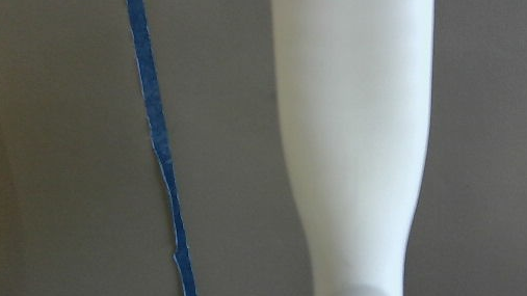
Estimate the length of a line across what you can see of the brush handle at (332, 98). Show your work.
True size ≈ 3.7 cm
Edges: (278, 98), (429, 98)
Apparent size = 429 - 278 = 151 px
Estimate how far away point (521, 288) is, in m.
0.25
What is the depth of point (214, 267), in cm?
27.9
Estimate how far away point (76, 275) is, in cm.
29.4
